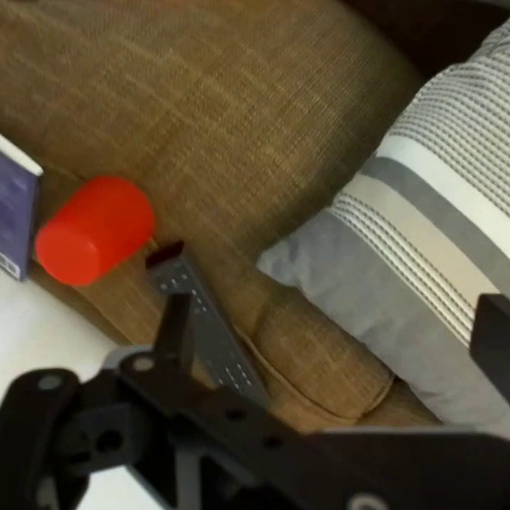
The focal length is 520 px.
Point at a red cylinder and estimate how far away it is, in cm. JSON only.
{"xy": [98, 229], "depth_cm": 42.4}
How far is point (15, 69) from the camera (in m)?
0.453
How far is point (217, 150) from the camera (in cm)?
46.6
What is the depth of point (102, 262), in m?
0.424
